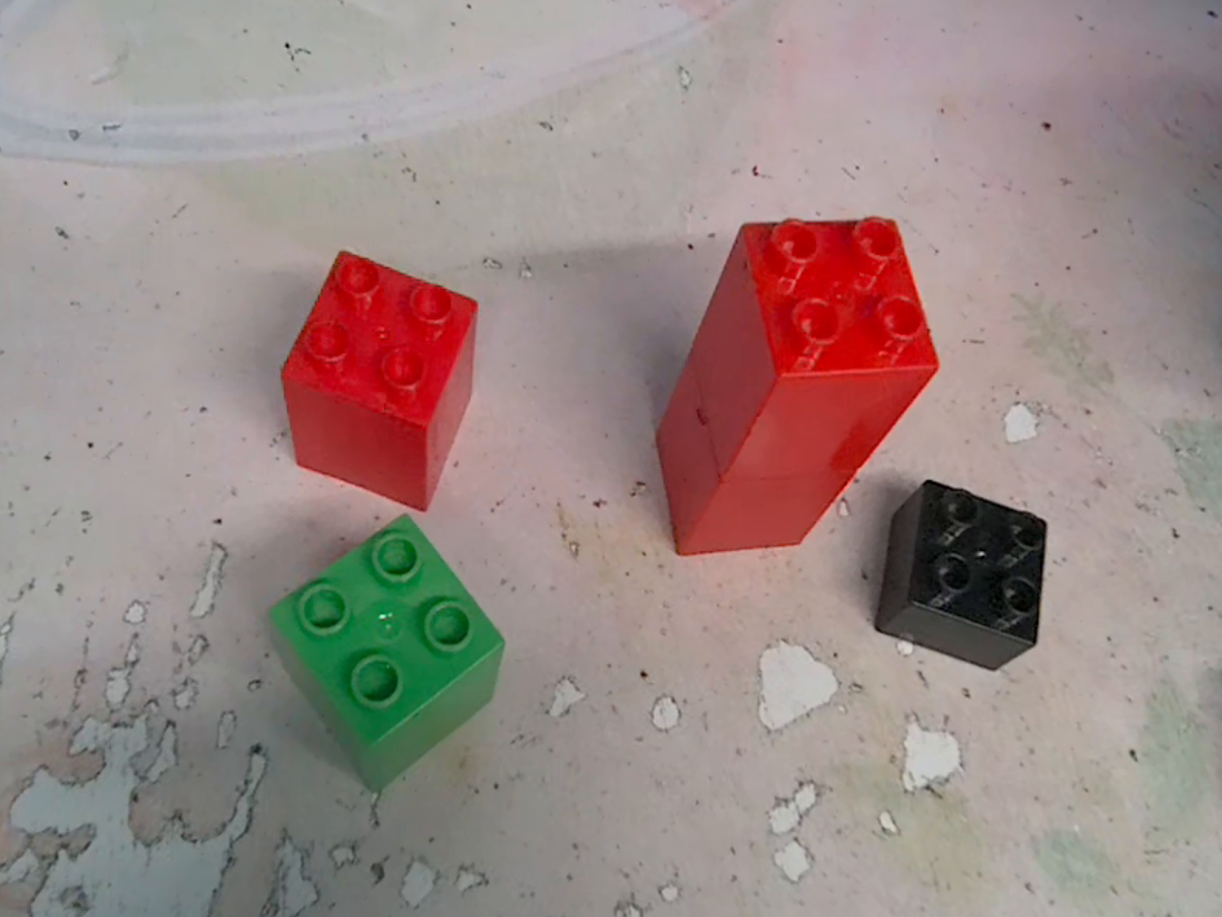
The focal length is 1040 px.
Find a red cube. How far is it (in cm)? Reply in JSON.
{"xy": [381, 366], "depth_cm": 20.9}
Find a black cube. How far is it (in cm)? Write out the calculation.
Pixel: (968, 547)
Opposite edges: (888, 550), (1040, 600)
Span in the image = √((1040 - 888)² + (600 - 550)²) = 160 px
Physical span ≈ 3.6 cm
Distance = focal length × physical span / span in the image = 1040 × 3.6 / 160 = 23.4 cm
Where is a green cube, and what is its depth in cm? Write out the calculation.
Pixel: (391, 642)
Opposite edges: (317, 707), (464, 593)
Span in the image = √((464 - 317)² + (707 - 593)²) = 186 px
Physical span ≈ 3.2 cm
Distance = focal length × physical span / span in the image = 1040 × 3.2 / 186 = 17.9 cm
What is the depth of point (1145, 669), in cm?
26.1
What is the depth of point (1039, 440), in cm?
28.2
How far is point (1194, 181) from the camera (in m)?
0.330
